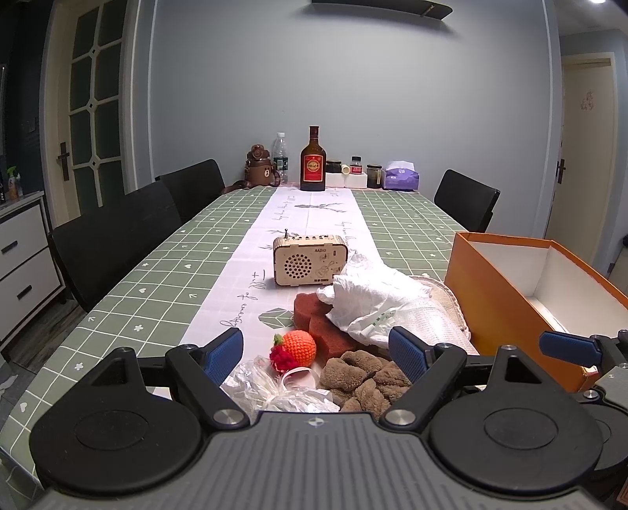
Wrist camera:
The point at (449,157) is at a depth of 118.2 centimeters.
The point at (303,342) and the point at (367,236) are 42.7 centimeters apart.
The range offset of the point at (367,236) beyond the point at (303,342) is 38.1 centimeters.
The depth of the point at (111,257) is 45.5 centimeters.
